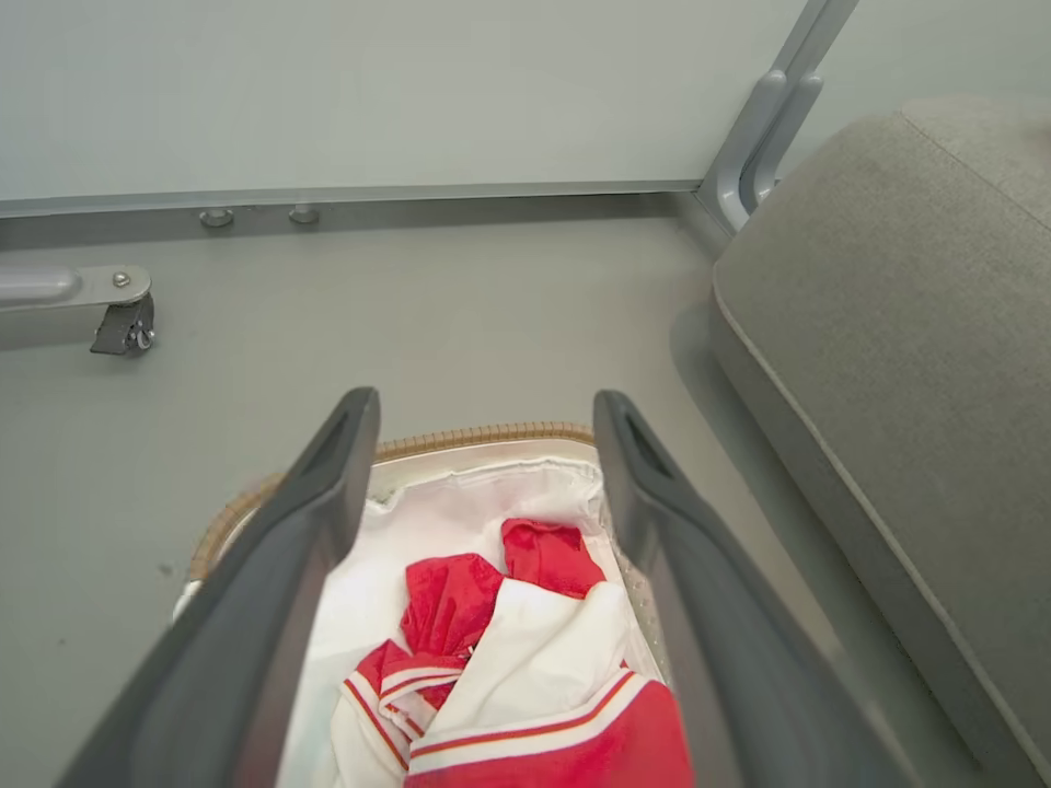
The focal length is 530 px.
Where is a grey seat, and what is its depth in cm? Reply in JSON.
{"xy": [976, 362], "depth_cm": 33.6}
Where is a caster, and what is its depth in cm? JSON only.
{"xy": [127, 326], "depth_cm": 47.6}
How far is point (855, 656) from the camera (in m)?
0.46
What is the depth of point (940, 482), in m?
0.36
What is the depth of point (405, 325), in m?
0.60
